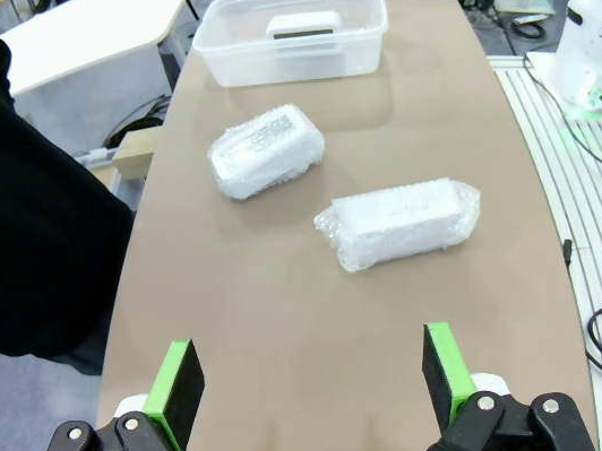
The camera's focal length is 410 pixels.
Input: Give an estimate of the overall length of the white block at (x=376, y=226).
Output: 16.8 centimeters
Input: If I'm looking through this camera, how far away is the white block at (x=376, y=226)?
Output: 43.3 centimeters
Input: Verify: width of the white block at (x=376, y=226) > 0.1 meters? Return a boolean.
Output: False
